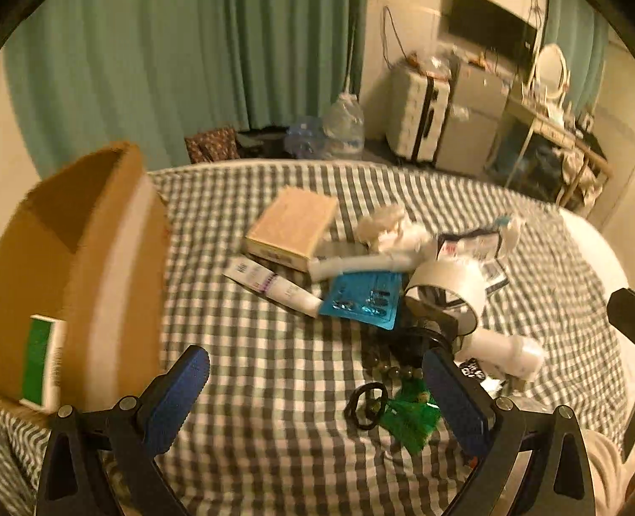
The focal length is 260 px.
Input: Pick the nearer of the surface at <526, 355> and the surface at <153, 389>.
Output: The surface at <153, 389>.
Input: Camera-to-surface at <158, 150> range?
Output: Roughly 85.3 cm.
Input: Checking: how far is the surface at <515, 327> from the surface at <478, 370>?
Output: Roughly 8.3 cm.
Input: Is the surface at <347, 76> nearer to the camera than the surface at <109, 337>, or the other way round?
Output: The surface at <109, 337>.
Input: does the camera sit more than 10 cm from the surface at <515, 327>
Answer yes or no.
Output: Yes.
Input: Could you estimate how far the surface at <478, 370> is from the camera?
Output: Roughly 20.2 cm.
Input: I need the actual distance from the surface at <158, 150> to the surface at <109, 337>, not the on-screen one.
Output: Roughly 100.2 cm.
